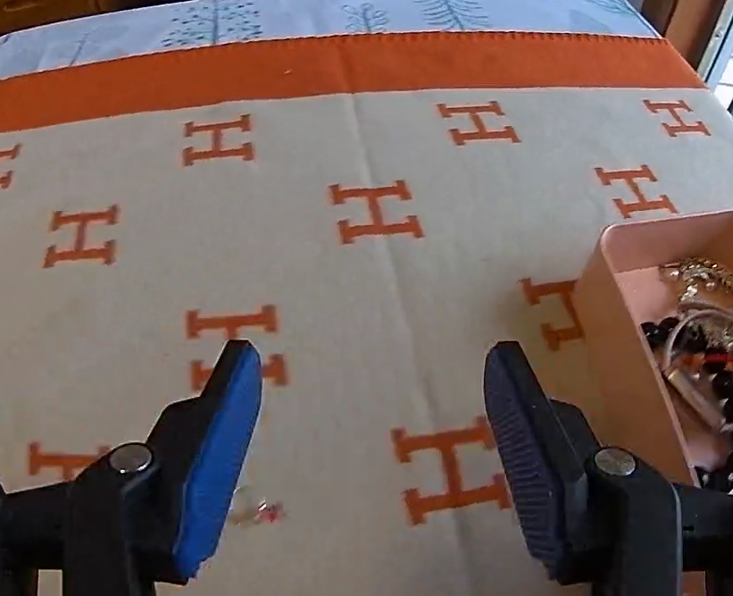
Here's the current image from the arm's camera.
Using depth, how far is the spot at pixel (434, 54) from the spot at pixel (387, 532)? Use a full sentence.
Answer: The estimated distance from the spot at pixel (387, 532) to the spot at pixel (434, 54) is 33.9 centimeters.
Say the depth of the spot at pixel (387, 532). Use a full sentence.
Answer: In this image, the depth of the spot at pixel (387, 532) is roughly 21.7 centimeters.
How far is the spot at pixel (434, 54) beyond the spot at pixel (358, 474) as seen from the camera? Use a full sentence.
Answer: Measured from the camera, the spot at pixel (434, 54) sits behind the spot at pixel (358, 474) by 16.3 centimeters.
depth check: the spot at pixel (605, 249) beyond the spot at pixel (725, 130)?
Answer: no
